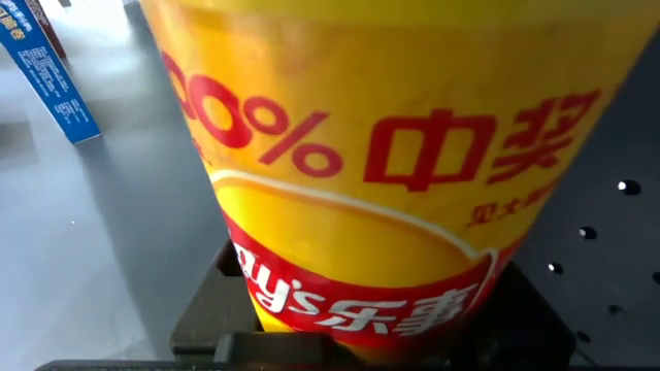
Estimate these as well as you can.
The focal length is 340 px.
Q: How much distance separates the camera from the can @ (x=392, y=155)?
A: approximately 0.041 meters
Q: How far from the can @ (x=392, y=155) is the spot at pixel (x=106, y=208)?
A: approximately 0.330 meters
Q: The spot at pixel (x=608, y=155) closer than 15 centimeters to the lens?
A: yes
